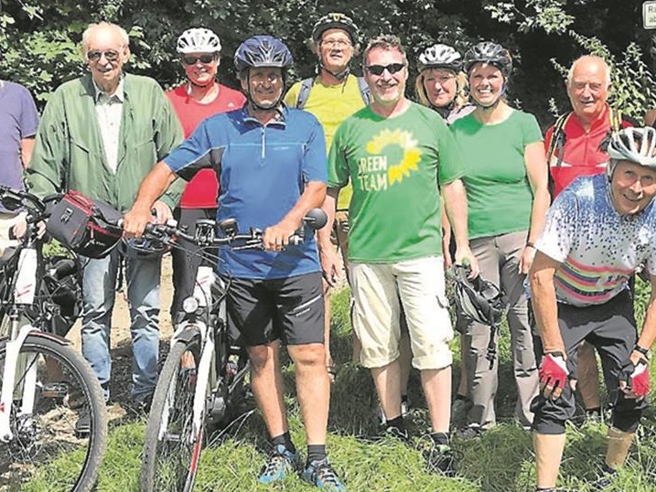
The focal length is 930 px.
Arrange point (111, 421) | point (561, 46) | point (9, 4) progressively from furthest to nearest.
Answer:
point (561, 46) > point (9, 4) > point (111, 421)

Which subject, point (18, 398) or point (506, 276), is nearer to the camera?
point (18, 398)

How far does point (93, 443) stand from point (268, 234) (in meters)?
1.12

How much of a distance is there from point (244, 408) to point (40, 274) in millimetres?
1351

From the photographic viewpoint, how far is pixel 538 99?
15718 mm

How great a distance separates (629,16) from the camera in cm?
1578

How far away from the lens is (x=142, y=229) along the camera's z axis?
12.9 feet

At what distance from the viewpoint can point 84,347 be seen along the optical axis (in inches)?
200

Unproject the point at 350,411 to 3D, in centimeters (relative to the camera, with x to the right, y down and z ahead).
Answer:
(13, 91, 510)

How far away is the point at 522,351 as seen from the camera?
4894 millimetres

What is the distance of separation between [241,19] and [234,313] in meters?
8.68

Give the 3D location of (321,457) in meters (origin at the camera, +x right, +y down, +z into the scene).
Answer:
(-0.03, 0.96, 4.23)

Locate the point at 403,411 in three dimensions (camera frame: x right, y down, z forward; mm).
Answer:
(395, 867, 4854)

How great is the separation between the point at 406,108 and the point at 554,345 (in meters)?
1.49

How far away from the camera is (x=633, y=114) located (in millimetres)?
10592

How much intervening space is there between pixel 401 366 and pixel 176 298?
138 cm

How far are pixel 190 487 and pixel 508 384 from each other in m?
2.22

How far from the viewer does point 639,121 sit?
388 inches

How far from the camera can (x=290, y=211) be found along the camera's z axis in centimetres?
416

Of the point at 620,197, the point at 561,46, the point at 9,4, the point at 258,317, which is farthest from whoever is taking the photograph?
the point at 561,46

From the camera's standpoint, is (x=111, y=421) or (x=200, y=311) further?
(x=111, y=421)

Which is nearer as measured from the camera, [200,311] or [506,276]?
[200,311]

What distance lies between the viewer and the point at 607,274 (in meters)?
3.63
